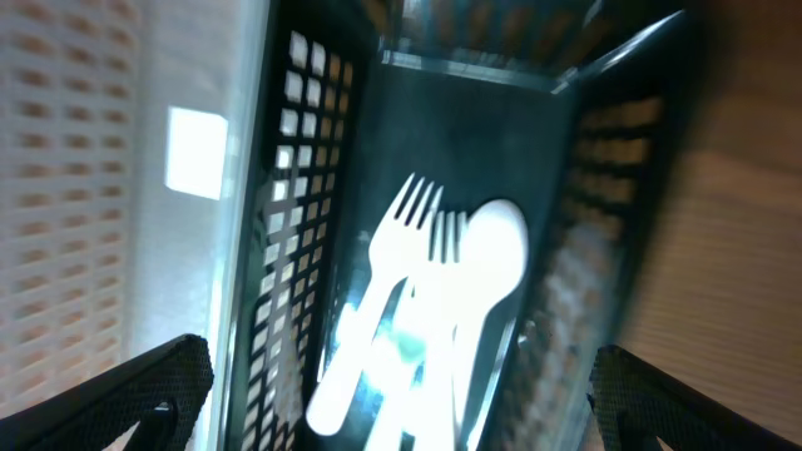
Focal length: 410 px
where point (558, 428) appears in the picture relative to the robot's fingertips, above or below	below
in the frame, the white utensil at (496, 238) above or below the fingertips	above
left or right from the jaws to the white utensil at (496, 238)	right
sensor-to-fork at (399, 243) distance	8.1 inches
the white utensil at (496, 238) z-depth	7.9 inches
